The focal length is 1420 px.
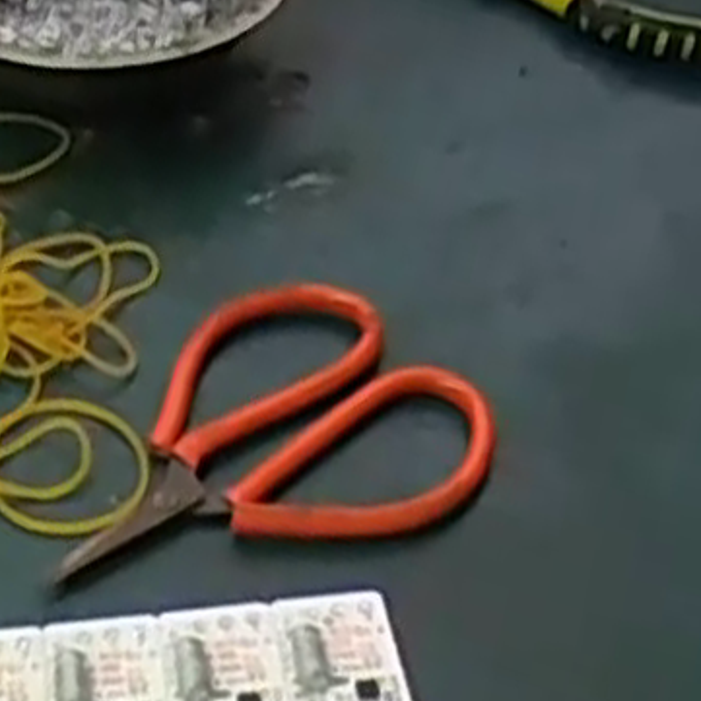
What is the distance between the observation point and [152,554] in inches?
13.17

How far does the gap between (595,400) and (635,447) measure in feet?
0.052

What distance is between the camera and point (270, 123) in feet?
1.499

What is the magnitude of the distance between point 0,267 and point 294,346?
0.275ft

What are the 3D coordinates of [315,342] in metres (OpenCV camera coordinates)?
(-0.010, -0.002, 0.392)

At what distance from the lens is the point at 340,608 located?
1.086ft

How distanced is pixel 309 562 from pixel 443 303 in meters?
0.098

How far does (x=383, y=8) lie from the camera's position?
50.5 cm

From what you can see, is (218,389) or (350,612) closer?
(350,612)

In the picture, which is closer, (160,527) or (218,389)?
(160,527)

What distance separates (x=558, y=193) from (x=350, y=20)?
113 millimetres

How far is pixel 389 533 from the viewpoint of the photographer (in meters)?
0.343

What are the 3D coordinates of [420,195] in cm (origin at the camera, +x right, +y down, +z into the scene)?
(2.1, -4.8, 43.7)

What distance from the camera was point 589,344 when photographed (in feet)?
1.295

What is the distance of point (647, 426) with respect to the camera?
37.6 cm

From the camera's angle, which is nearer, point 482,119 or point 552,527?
point 552,527

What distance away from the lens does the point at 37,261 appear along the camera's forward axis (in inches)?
15.30

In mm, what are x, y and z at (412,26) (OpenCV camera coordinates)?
(22, -115, 498)

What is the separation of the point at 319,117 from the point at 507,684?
0.204m

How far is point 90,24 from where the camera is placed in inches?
17.78

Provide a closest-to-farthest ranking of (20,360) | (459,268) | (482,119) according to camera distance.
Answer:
(20,360) → (459,268) → (482,119)

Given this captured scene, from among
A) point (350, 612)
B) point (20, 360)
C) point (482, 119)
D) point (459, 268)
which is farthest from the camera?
point (482, 119)

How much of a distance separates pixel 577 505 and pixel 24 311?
0.492 ft
